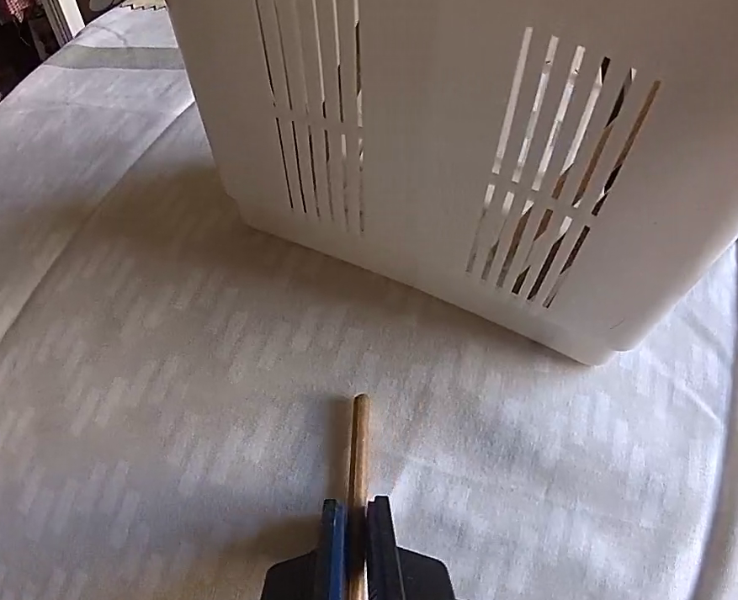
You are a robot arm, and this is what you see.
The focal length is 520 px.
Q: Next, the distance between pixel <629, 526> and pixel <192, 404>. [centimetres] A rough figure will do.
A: 13 cm
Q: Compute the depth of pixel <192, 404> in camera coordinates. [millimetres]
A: 141 mm
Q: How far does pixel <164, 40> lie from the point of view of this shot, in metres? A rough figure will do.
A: 0.26 m
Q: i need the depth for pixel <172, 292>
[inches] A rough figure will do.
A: 6 in
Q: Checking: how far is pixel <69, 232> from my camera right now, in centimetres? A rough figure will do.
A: 18 cm
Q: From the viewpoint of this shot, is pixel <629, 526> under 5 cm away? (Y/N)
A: N
